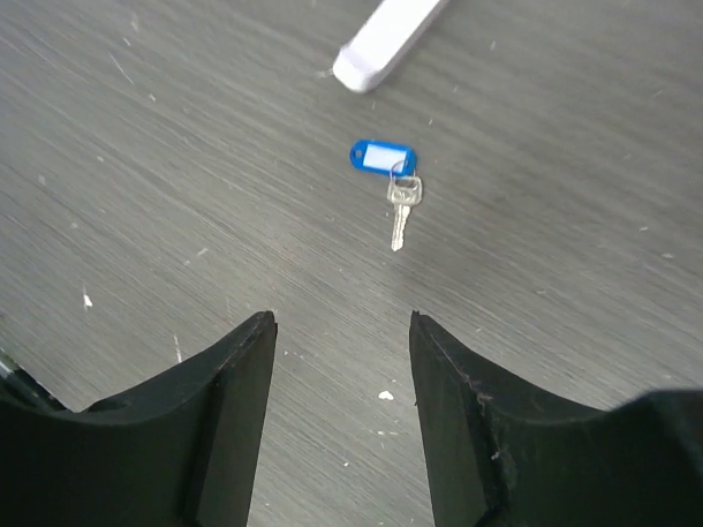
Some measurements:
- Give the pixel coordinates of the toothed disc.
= not in the image
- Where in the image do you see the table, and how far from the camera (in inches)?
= column 584, row 287, 11.5 in
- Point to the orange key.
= not in the image
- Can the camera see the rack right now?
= no
